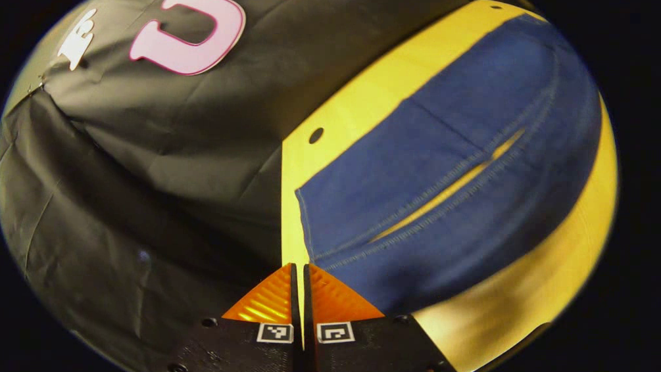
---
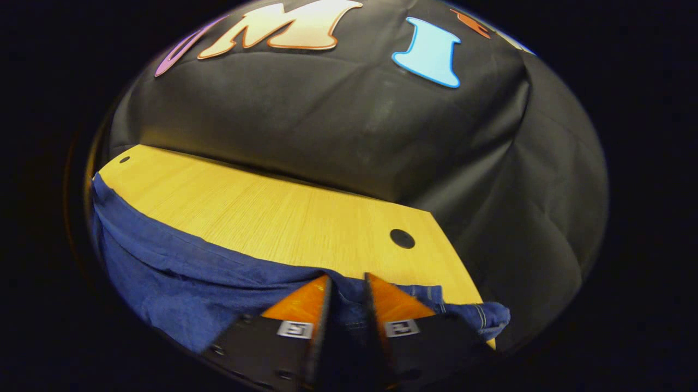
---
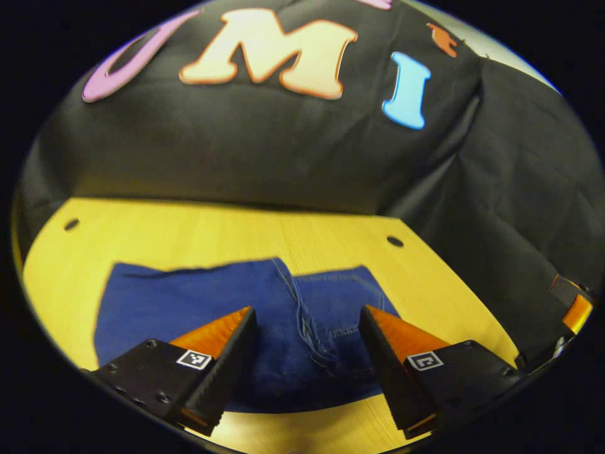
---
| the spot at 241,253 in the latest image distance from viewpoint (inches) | 13.3 |
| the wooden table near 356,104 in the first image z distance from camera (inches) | 17.5 |
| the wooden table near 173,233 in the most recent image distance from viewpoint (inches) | 13.1 |
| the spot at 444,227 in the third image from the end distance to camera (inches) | 7.1 |
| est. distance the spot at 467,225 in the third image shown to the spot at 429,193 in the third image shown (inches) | 7.8 |
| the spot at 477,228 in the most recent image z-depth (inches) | 19.8 |
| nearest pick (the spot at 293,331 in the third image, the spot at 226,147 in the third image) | spot at 293,331 in the third image |
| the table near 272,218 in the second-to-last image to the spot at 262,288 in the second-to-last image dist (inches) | 5.7 |
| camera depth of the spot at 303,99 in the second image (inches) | 10.6 |
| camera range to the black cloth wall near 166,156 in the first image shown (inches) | 19.2 |
